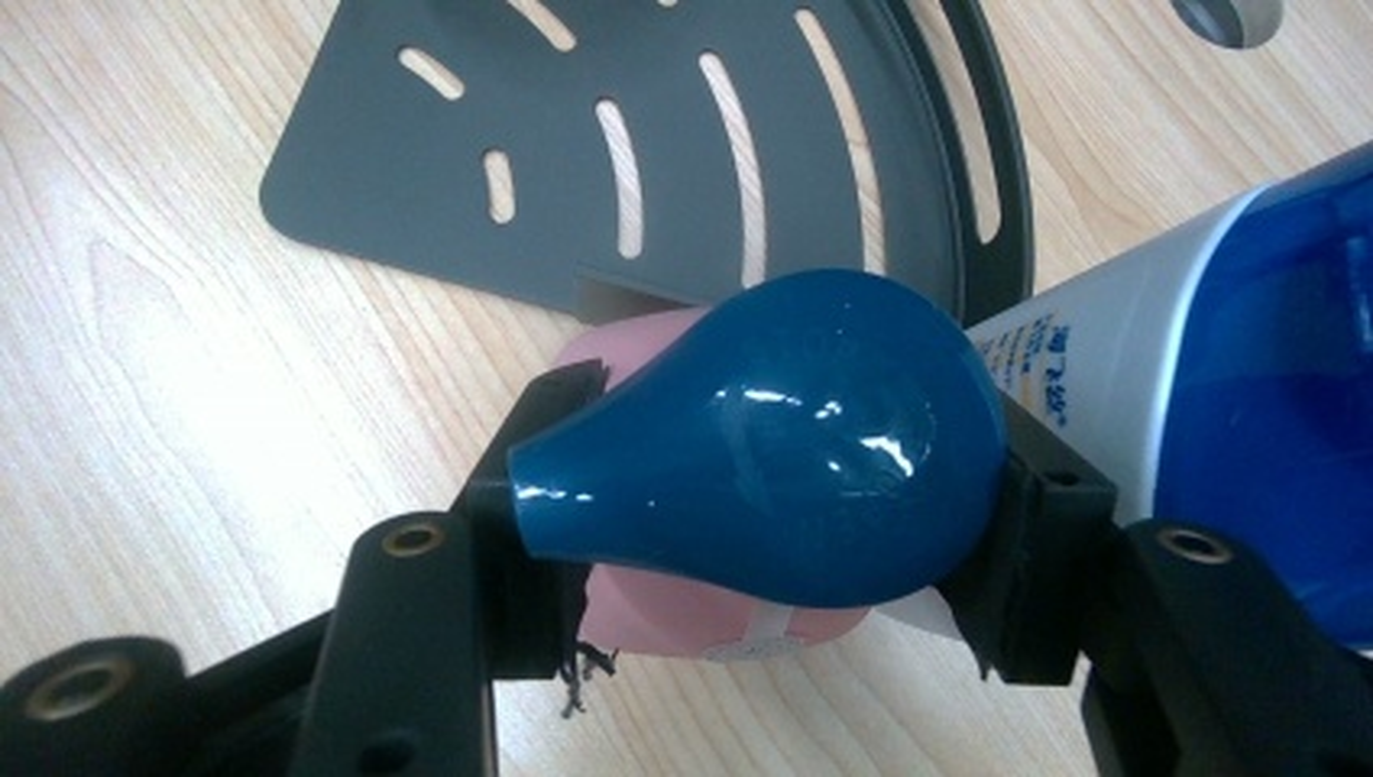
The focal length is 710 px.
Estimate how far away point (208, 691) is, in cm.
6.1
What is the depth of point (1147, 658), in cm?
6.1
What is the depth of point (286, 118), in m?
0.22
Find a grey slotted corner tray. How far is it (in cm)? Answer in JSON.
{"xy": [374, 186], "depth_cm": 21.4}
